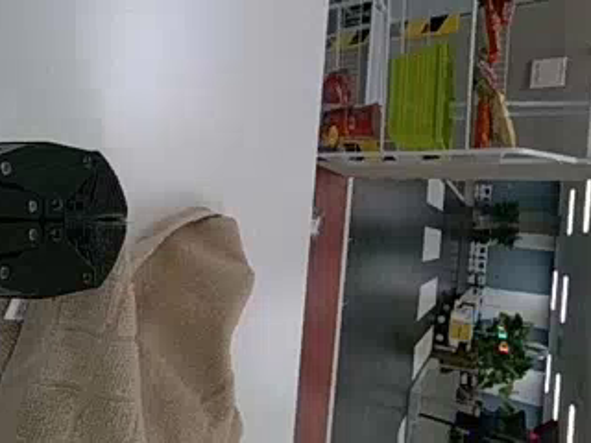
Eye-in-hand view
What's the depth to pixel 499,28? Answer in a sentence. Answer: From the viewpoint of this photo, pixel 499,28 is 135.6 cm away.
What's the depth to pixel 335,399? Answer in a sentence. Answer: From the viewpoint of this photo, pixel 335,399 is 313.5 cm away.
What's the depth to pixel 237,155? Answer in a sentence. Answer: From the viewpoint of this photo, pixel 237,155 is 38.9 cm away.
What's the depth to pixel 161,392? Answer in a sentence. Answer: From the viewpoint of this photo, pixel 161,392 is 25.7 cm away.
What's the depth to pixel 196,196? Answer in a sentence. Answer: From the viewpoint of this photo, pixel 196,196 is 33.9 cm away.
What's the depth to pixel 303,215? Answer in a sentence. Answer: From the viewpoint of this photo, pixel 303,215 is 53.1 cm away.
